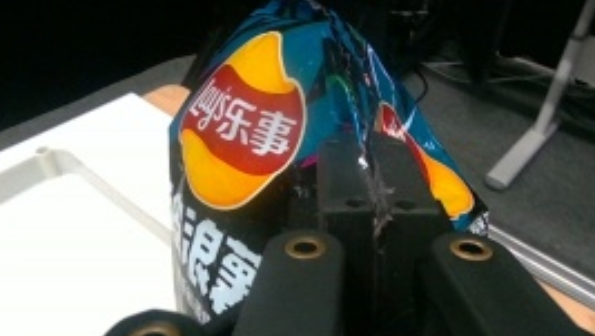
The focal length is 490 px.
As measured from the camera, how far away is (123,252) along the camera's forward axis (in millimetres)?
482

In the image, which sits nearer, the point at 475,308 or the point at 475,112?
the point at 475,308

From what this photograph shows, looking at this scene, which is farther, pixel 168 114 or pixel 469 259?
pixel 168 114

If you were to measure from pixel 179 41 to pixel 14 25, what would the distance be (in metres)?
0.54

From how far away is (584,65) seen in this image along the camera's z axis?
1482 mm

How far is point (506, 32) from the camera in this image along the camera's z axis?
1507 millimetres

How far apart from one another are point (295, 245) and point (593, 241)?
1.51 meters

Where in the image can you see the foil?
[252,141]

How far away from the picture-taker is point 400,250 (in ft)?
0.27

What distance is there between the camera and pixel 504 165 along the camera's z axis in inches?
59.35

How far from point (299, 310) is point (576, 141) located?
1.88 metres

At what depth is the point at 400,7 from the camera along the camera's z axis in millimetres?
1754

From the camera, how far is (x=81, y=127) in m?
0.64

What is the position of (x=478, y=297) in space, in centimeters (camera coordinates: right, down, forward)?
(2.3, 1.7, 6.2)

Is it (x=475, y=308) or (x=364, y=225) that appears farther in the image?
(x=364, y=225)

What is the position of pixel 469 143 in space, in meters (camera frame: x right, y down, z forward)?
(0.590, -0.085, 1.643)

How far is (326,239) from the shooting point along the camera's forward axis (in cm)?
7.5
